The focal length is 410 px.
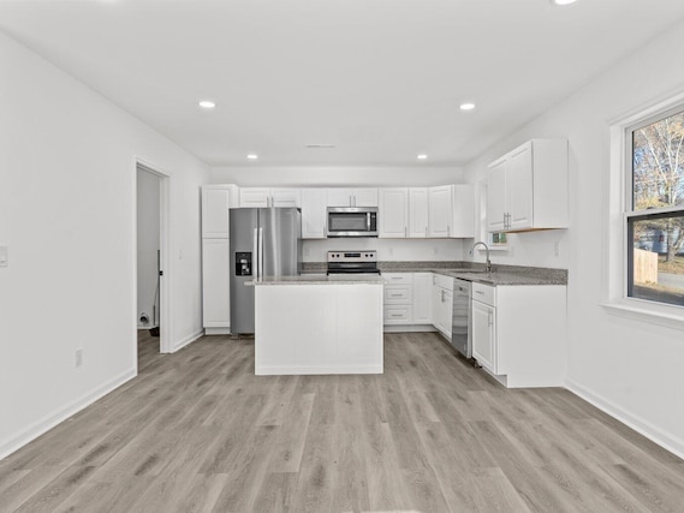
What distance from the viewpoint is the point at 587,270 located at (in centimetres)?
317

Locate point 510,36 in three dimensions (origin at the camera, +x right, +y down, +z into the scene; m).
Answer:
(1.02, -1.33, 2.45)

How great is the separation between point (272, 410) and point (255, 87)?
2479 millimetres

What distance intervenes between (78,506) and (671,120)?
152 inches

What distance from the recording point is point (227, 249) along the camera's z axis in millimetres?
5760

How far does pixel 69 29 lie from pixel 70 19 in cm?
12

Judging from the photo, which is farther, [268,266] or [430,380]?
[268,266]

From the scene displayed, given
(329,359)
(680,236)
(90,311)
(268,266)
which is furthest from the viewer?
(268,266)

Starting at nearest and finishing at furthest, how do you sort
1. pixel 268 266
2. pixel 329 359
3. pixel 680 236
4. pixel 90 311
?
pixel 680 236 → pixel 90 311 → pixel 329 359 → pixel 268 266

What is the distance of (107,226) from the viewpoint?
3.54 meters

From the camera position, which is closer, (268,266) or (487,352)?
(487,352)

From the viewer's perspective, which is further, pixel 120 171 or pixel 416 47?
pixel 120 171

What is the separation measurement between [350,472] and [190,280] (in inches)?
154

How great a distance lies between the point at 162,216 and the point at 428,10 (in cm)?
379

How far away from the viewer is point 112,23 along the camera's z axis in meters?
2.38

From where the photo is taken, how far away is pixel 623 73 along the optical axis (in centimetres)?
275

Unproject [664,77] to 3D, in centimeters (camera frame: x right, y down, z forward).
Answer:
(194, -108, 240)

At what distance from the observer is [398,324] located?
19.7 feet

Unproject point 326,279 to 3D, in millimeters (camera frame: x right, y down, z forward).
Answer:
(-145, 218, 3935)

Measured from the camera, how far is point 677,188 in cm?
244

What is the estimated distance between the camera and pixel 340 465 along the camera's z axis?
2232 millimetres

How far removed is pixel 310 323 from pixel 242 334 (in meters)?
2.06

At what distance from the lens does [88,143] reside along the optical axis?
3300 mm
